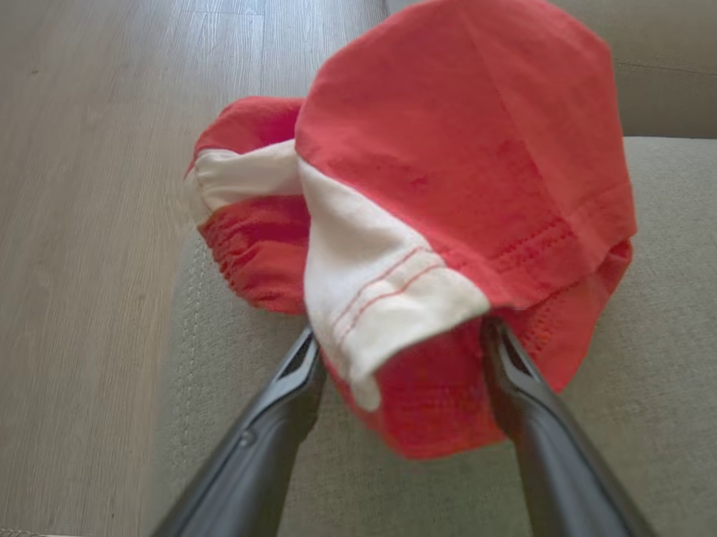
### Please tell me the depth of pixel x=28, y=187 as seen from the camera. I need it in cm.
65.8cm

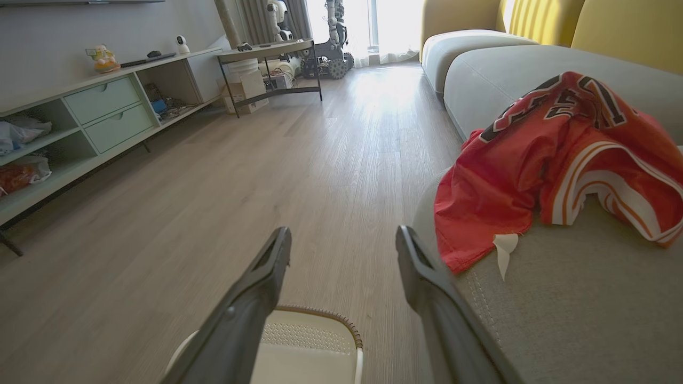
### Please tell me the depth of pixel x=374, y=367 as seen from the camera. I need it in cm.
53.4cm

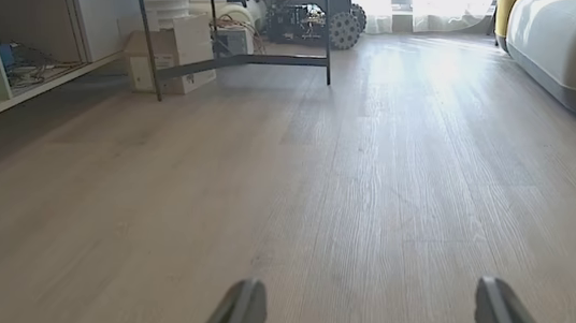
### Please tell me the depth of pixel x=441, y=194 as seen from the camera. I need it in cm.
131.1cm

